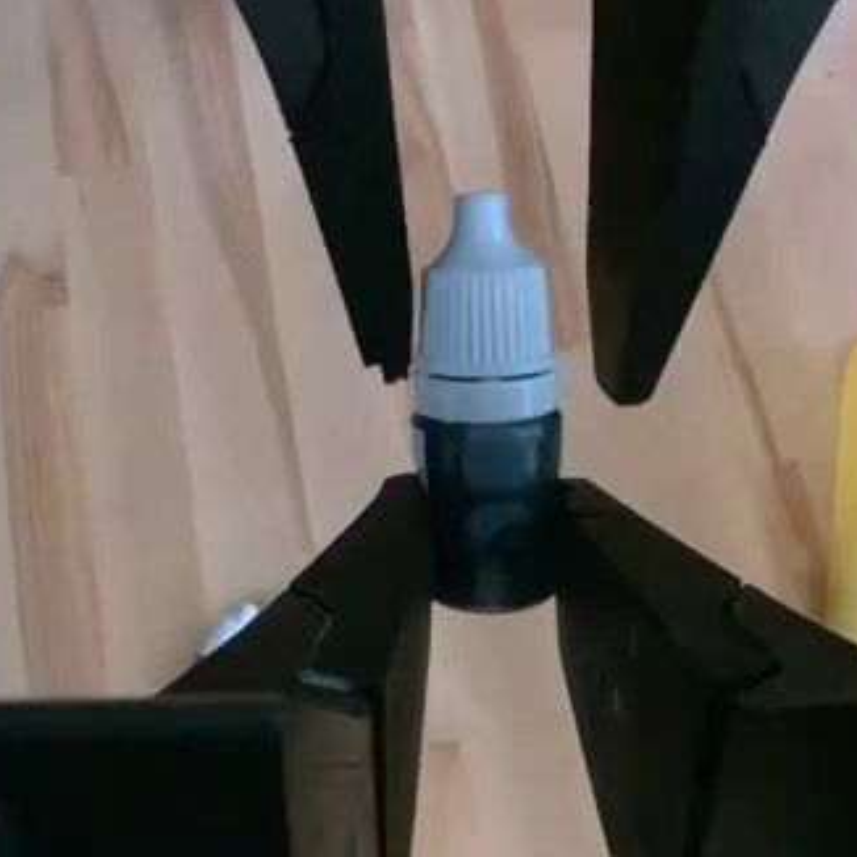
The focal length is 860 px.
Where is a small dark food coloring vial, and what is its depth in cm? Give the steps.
Location: (490, 421)
Edges: (487, 195), (487, 611)
Size in pixels = 611 - 195 = 416 px
Actual size ~ 4.8 cm
Distance = focal length * actual size / size in pixels = 860 * 4.8 / 416 = 9.9 cm
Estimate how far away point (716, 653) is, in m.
0.066
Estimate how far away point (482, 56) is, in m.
0.395
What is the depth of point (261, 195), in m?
0.384
